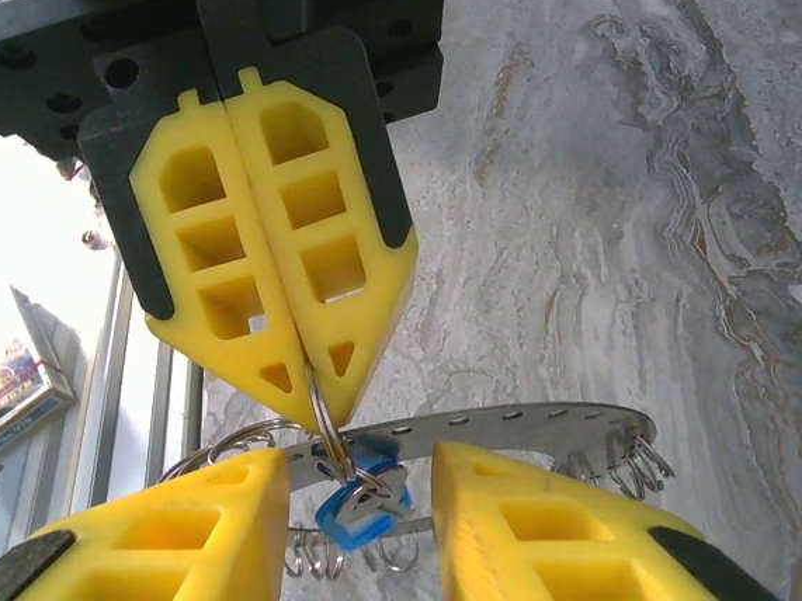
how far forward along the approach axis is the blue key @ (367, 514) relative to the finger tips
Around 1.4 cm to go.
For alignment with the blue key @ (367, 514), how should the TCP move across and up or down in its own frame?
Move the gripper 0.2 cm to the right and 2.7 cm down.
